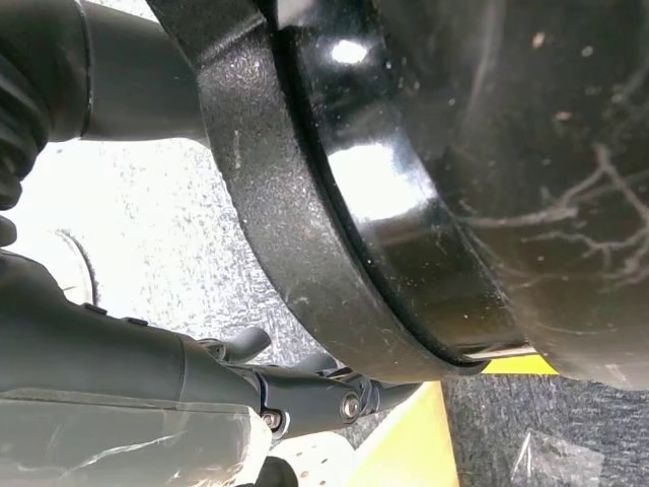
Find the distance between the surface at (378, 232) and the camera. Report lengths in inches. -> Maybe 3.9 in.
Which one is closer up, the surface at (247, 83) or the surface at (182, 301)? -> The surface at (247, 83) is nearer.
From where this photo was taken, how far away is the surface at (335, 201)? Report lengths in inches. -> 3.9 in or so.
Let me know the depth of the surface at (461, 315). Report lengths in inches. -> I'd estimate 4.2 in.
How far from the surface at (263, 67) is the surface at (461, 315)? Report lengths in inches. -> ~2.9 in
Find the distance between the surface at (263, 67) and the camera. Report lengths in inches. -> That's 3.8 in.
What's the depth of the surface at (352, 112) in this frame? Report lengths in inches. -> 3.6 in or so.
